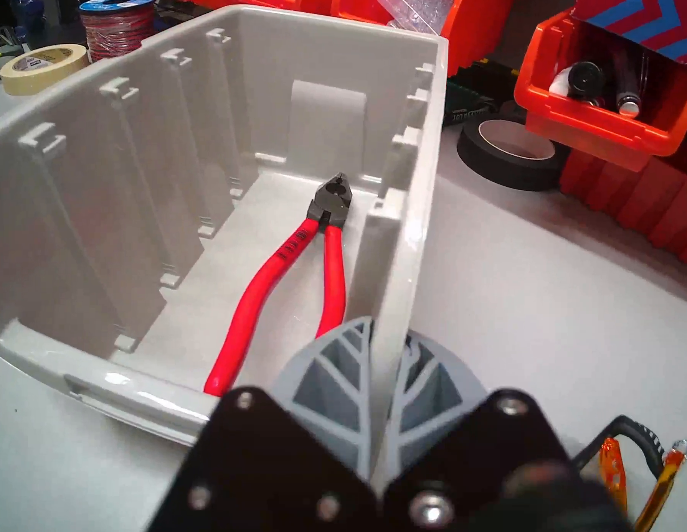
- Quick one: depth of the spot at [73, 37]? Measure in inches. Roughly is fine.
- 20 inches
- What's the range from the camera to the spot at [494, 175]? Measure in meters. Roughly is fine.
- 0.32 meters
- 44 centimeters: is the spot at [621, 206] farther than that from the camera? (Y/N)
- N
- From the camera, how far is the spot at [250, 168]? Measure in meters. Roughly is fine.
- 0.28 meters
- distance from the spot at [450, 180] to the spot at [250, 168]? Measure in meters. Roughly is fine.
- 0.17 meters
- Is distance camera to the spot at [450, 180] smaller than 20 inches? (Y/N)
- Y
